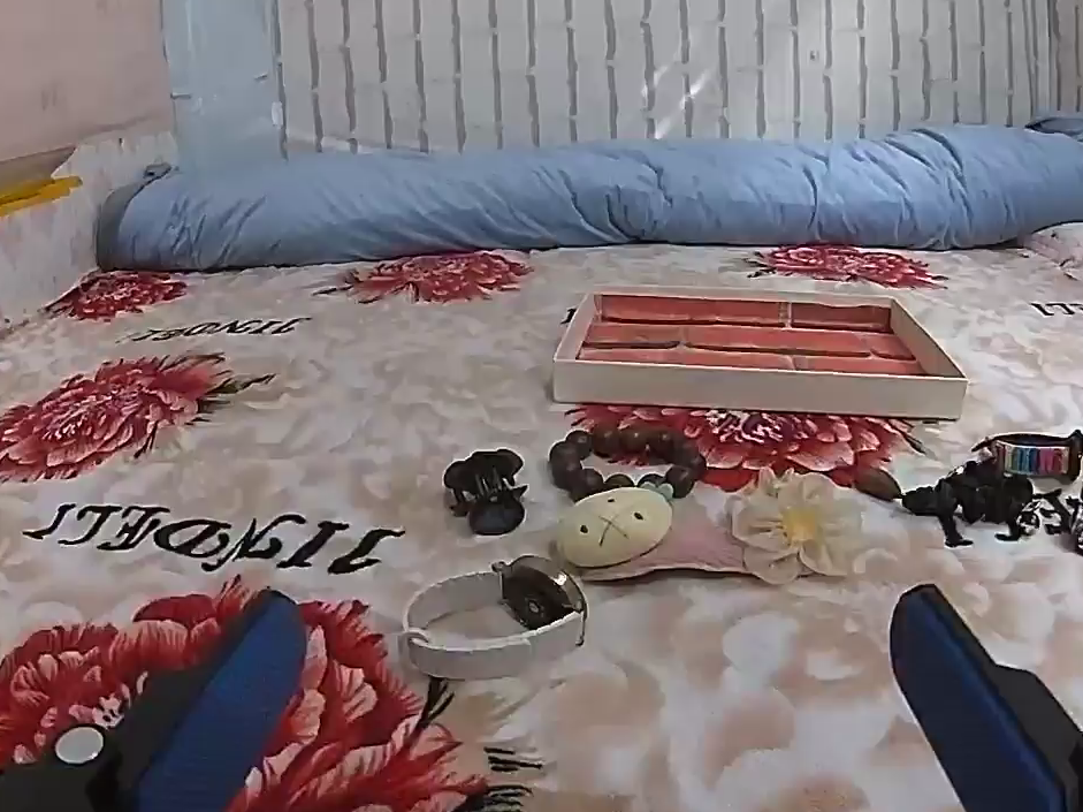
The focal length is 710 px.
Would the NumPy slice img[:, img.shape[1] // 2:] include the part of the pink-lined jewelry tray seen at x=754, y=395? Format: JSON
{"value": "yes"}

If you reflected this image in a mirror held along its bottom edge, would the reflection show the fabric flower seen at x=794, y=524 to the right or left of the cream oval charm seen at x=605, y=528? Format: JSON
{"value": "right"}

Would the fabric flower seen at x=794, y=524 get closer to the centre if the camera's view shifted right? Format: JSON
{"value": "yes"}

